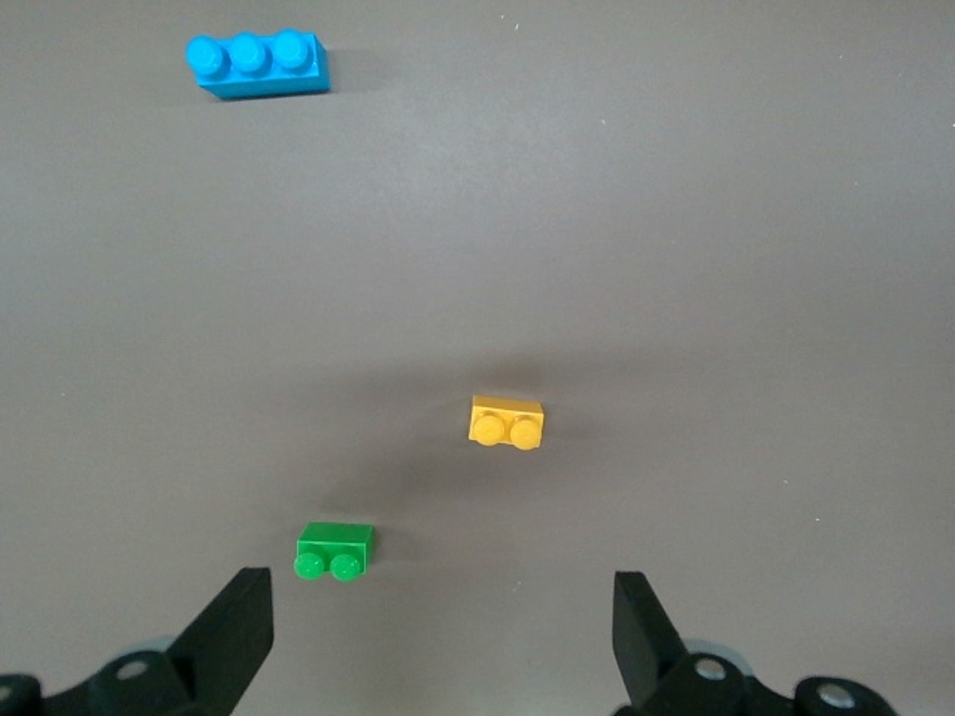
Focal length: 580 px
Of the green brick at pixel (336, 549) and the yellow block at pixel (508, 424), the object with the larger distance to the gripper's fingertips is the green brick.
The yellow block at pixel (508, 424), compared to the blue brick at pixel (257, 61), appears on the right side in the image.
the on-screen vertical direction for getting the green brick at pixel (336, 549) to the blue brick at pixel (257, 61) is up
